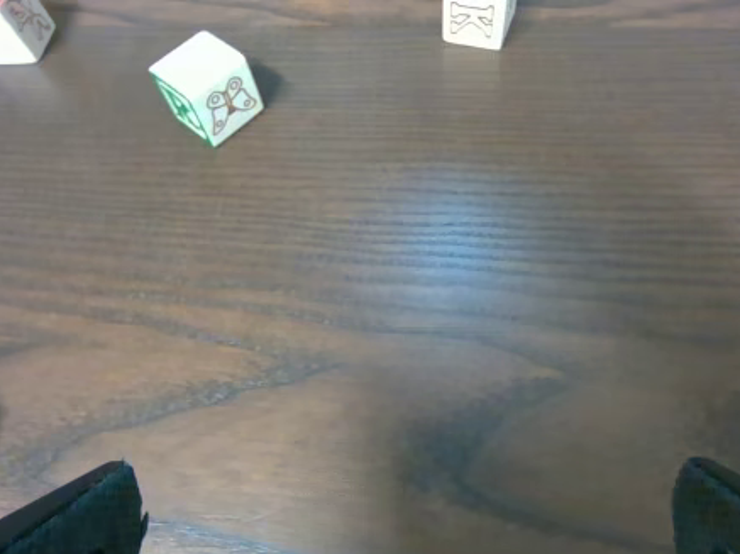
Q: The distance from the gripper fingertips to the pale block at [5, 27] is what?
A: Close to 296 millimetres.
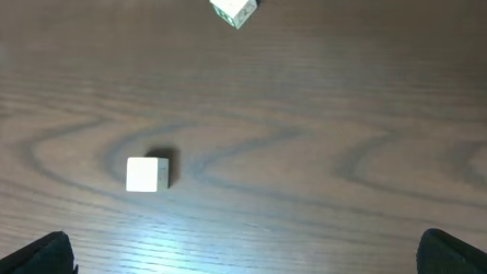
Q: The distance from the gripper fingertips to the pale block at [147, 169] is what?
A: Close to 239 millimetres.
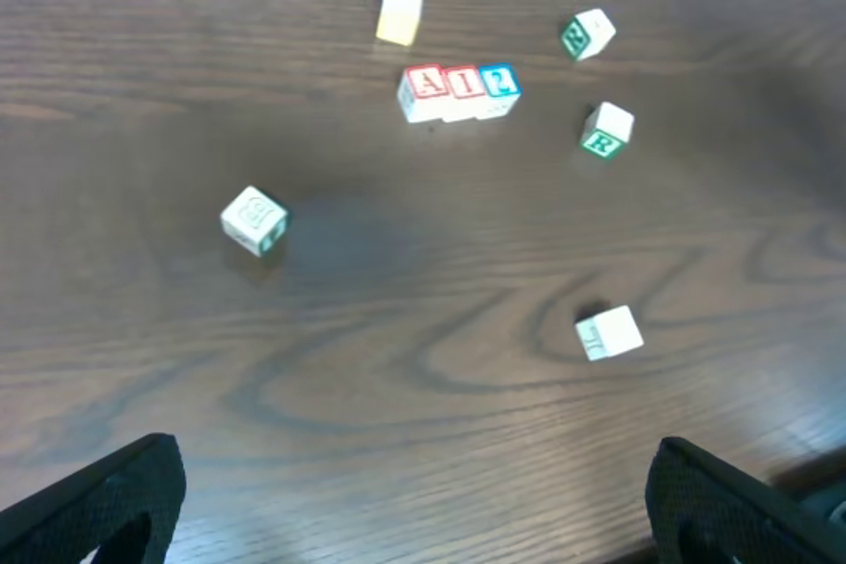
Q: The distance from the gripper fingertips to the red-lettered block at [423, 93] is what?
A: Close to 344 millimetres.
